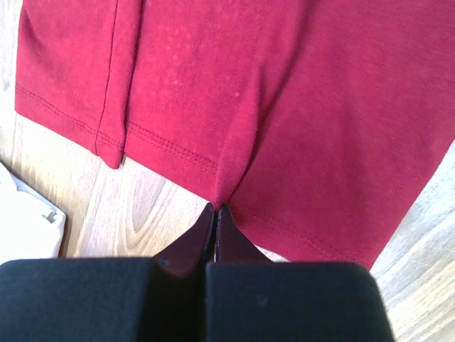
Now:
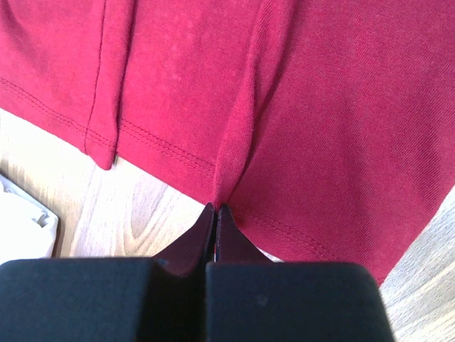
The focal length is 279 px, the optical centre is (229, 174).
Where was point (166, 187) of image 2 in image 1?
[164, 182]
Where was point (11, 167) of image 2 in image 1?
[23, 169]
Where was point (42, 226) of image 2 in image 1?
[51, 222]
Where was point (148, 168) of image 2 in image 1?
[152, 165]
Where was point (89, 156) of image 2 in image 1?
[99, 156]
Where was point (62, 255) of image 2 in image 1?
[68, 251]
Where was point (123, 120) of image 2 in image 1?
[130, 122]
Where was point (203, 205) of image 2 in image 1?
[201, 199]
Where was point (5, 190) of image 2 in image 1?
[18, 189]
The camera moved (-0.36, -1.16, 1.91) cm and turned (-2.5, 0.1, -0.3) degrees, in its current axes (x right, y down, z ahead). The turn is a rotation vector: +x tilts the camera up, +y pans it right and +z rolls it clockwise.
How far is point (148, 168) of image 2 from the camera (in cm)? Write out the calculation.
Same point in image 1: (152, 165)
Lens distortion: small
With the camera's turn undone = (152, 165) rotated by (2.5, -0.1, 0.3) degrees = (151, 152)
Disparity in y = 152 − 168 = -16 px
Pixels from centre = 152 − 174 = -22 px
Depth = (focal length × move down − pixels from centre × move ahead) ÷ disparity = (279 × (-1.16) − (-22) × 1.91) ÷ (-16) = (-323.64 − (-42.02)) ÷ (-16) = -281.62 ÷ (-16) = 17.6 cm
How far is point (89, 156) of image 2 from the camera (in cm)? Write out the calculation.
Same point in image 1: (99, 156)
Lens distortion: small
With the camera's turn undone = (99, 156) rotated by (2.5, -0.1, 0.3) degrees = (98, 143)
Disparity in y = 143 − 156 = -13 px
Pixels from centre = 143 − 174 = -31 px
Depth = (focal length × move down − pixels from centre × move ahead) ÷ disparity = (279 × (-1.16) − (-31) × 1.91) ÷ (-13) = (-323.64 − (-59.21)) ÷ (-13) = -264.43 ÷ (-13) = 20.3 cm
